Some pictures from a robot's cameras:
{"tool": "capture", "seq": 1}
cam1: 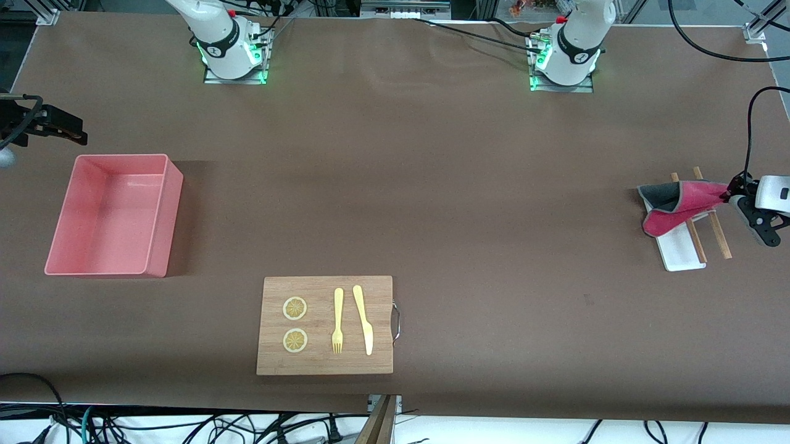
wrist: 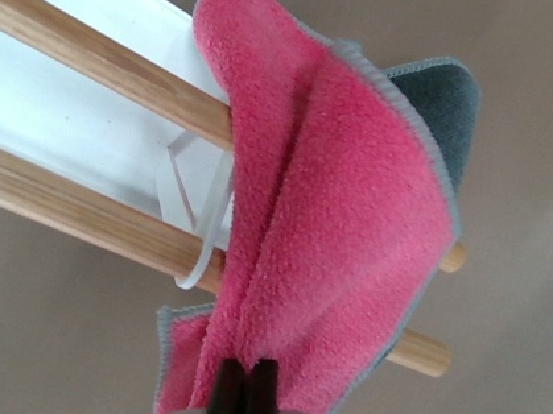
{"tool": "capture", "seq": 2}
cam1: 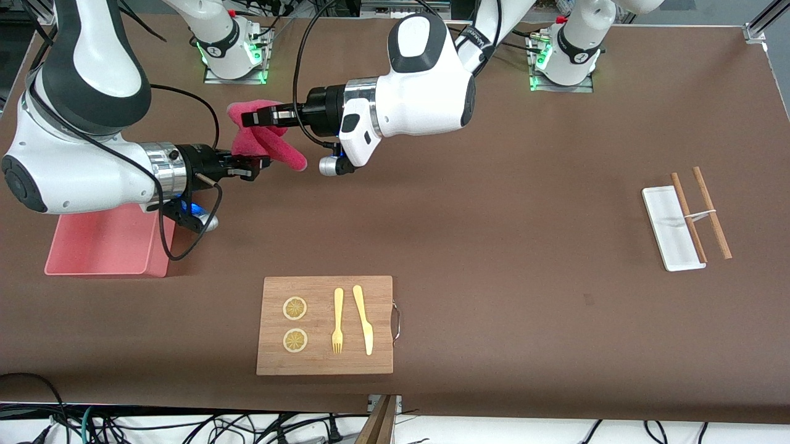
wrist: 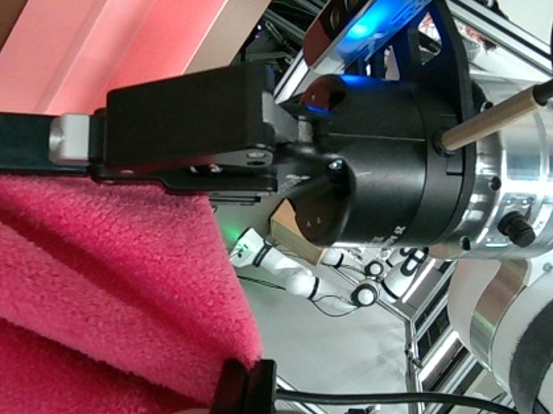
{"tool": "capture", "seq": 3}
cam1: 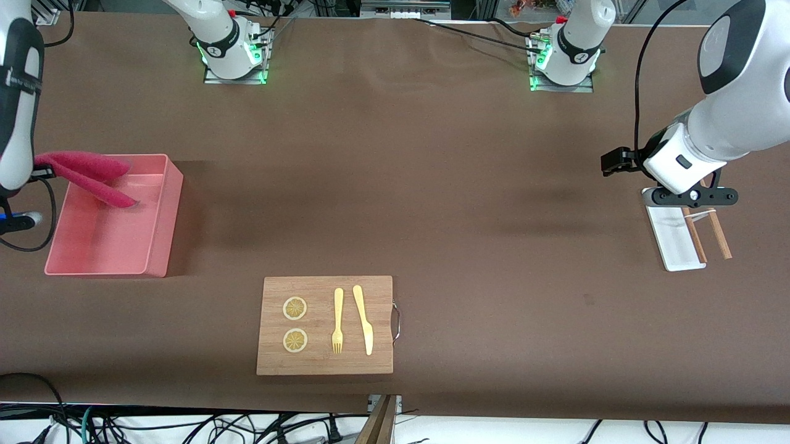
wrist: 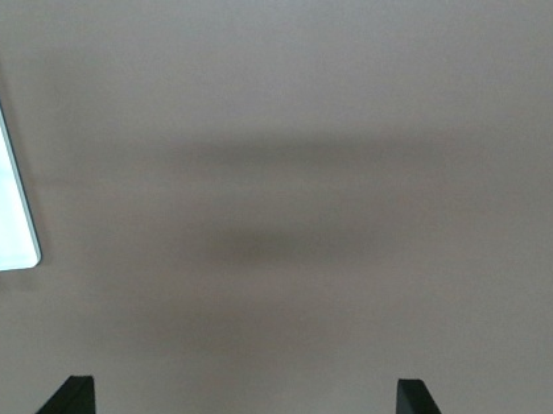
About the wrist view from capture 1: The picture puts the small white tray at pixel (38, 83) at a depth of 0.25 m.
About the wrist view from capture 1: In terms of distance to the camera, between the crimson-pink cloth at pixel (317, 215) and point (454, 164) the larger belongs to point (454, 164).
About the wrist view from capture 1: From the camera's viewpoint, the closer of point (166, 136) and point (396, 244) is point (396, 244).
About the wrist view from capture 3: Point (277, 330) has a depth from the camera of 0.56 m.
